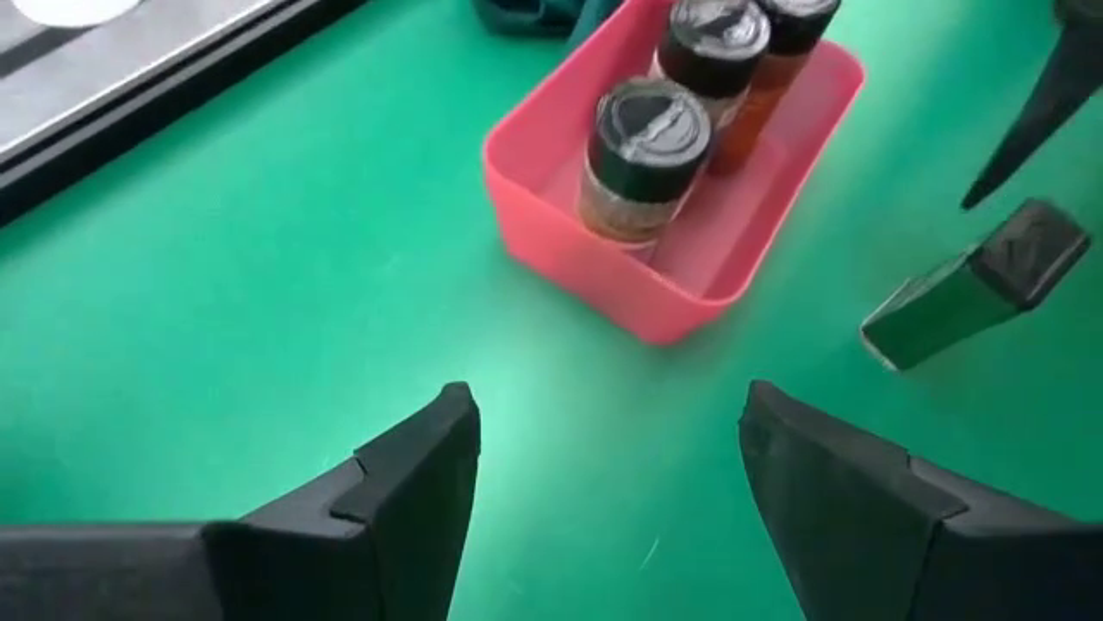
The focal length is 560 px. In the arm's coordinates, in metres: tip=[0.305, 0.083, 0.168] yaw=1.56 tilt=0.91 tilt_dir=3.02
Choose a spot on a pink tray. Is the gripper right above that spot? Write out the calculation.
Pink tray: pixel (660, 299)
Spot straight below the gripper: (531, 548)
Offset right in the picture ≈ 0.046 m
Offset up in the picture ≈ 0.089 m
Picture right, in the arm's axes = (cos(yaw), sin(yaw)) = (cos(1.56), sin(1.56)) = (0.011, 1.000)
Picture up, in the arm's axes = (-sin(yaw), cos(yaw)) = (-1.000, 0.011)
Move = offset right · picture right + offset up · picture up = 0.046 · (0.011, 1.000) + 0.089 · (-1.000, 0.011) = (-0.088, 0.047) m
Target = tip + move = (0.305, 0.083) + (-0.088, 0.047) = (0.217, 0.130) m
Length of the move = √((-0.088)² + 0.047²) = 0.100 m
Lined up (within 0.02 m)? 0.100 ≥ 0.02, so no
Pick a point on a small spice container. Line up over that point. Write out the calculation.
Small spice container: pixel (648, 140)
Spot straight below the gripper: (531, 548)
Offset right in the picture ≈ 0.027 m
Offset up in the picture ≈ 0.117 m
Picture right, in the arm's axes = (cos(yaw), sin(yaw)) = (cos(1.56), sin(1.56)) = (0.011, 1.000)
Picture up, in the arm's axes = (-sin(yaw), cos(yaw)) = (-1.000, 0.011)
Move = offset right · picture right + offset up · picture up = 0.027 · (0.011, 1.000) + 0.117 · (-1.000, 0.011) = (-0.117, 0.028) m
Target = tip + move = (0.305, 0.083) + (-0.117, 0.028) = (0.188, 0.111) m
Length of the move = √((-0.117)² + 0.028²) = 0.120 m
Already lined up (within 0.02 m)? 0.120 ≥ 0.02, so no
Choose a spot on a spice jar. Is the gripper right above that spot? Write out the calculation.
Spice jar: pixel (710, 50)
Spot straight below the gripper: (531, 548)
Offset right in the picture ≈ 0.055 m
Offset up in the picture ≈ 0.167 m
Picture right, in the arm's axes = (cos(yaw), sin(yaw)) = (cos(1.56), sin(1.56)) = (0.011, 1.000)
Picture up, in the arm's axes = (-sin(yaw), cos(yaw)) = (-1.000, 0.011)
Move = offset right · picture right + offset up · picture up = 0.055 · (0.011, 1.000) + 0.167 · (-1.000, 0.011) = (-0.166, 0.057) m
Target = tip + move = (0.305, 0.083) + (-0.166, 0.057) = (0.139, 0.140) m
Length of the move = √((-0.166)² + 0.057²) = 0.176 m
Lined up (within 0.02 m)? 0.176 ≥ 0.02, so no
